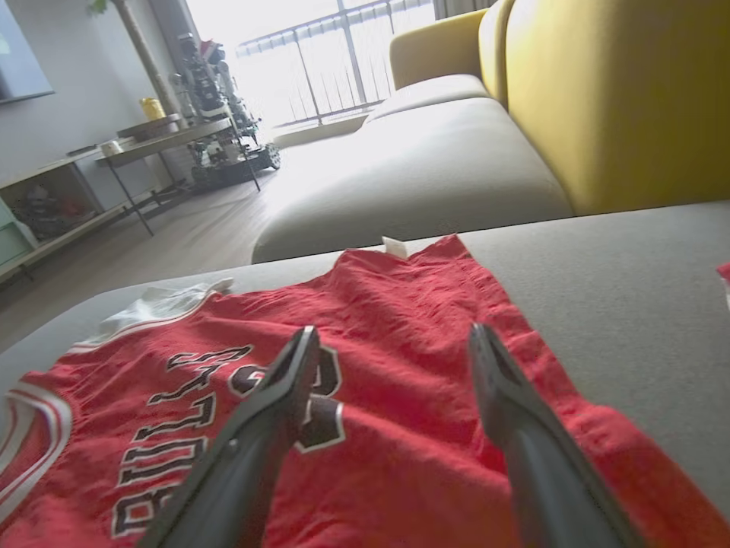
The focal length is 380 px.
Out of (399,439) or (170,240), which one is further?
(170,240)

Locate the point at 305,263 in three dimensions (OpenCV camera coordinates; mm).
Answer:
(-73, -12, 472)

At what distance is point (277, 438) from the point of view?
0.264ft

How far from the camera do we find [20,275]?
2265 millimetres

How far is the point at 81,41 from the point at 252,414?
3.862 m

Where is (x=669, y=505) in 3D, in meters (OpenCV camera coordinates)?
(0.119, 0.090, 0.129)

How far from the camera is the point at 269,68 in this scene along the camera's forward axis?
392.5cm

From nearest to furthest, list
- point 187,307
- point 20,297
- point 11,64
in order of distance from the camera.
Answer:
1. point 187,307
2. point 20,297
3. point 11,64

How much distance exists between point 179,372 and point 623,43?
584 mm

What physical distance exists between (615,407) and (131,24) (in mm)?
3927

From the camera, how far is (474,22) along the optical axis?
2.400 m

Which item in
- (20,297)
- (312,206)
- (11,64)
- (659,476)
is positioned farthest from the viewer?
(11,64)

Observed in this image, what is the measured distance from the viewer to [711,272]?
257mm

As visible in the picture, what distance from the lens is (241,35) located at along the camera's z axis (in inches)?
150.73

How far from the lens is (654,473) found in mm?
136

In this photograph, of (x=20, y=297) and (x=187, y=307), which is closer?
(x=187, y=307)

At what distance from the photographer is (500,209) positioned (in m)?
0.588

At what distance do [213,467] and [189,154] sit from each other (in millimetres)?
3612

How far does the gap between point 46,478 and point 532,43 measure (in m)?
1.072

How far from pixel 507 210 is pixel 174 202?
9.720 feet

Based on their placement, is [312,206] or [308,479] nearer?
[308,479]

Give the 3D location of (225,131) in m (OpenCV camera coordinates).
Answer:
(-1.073, -1.098, 3.055)

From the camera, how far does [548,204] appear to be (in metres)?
0.580
